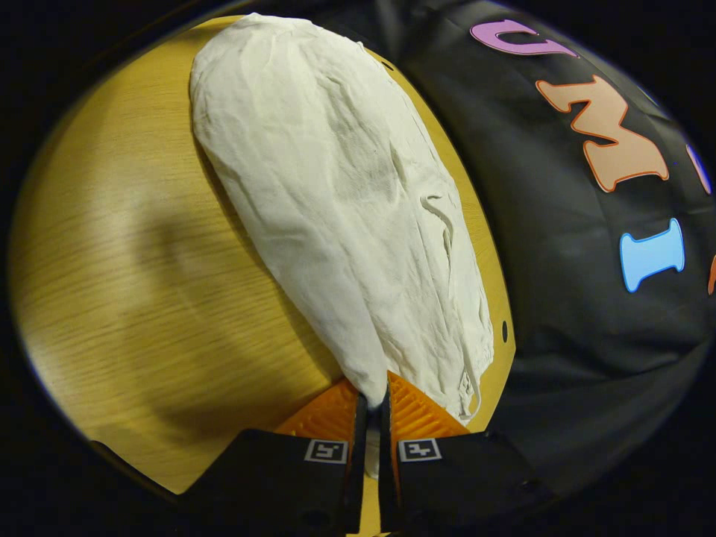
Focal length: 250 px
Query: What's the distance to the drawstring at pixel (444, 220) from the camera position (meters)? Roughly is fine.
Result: 0.29 m
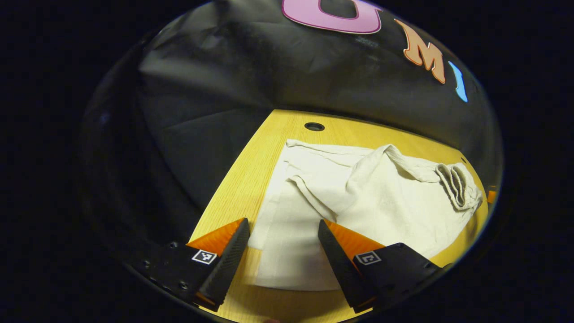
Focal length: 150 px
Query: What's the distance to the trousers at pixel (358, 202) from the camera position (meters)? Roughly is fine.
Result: 0.16 m
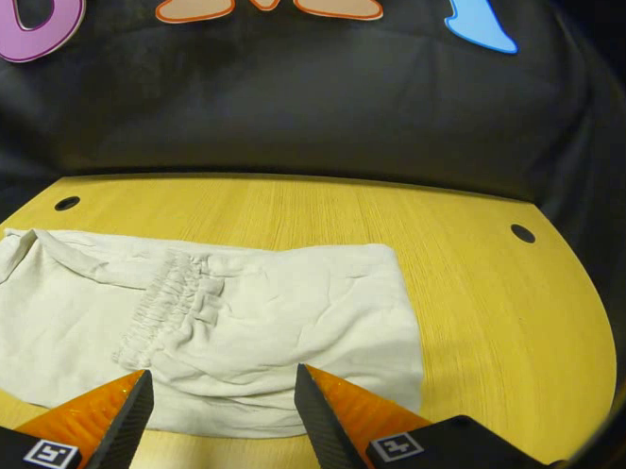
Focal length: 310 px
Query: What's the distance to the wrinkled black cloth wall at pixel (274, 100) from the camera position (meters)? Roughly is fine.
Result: 0.44 m
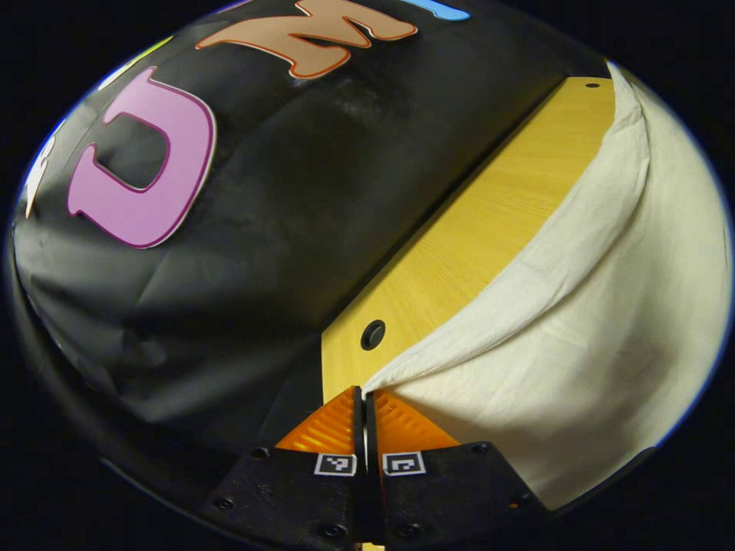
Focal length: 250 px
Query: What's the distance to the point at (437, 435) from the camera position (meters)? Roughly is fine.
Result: 0.08 m
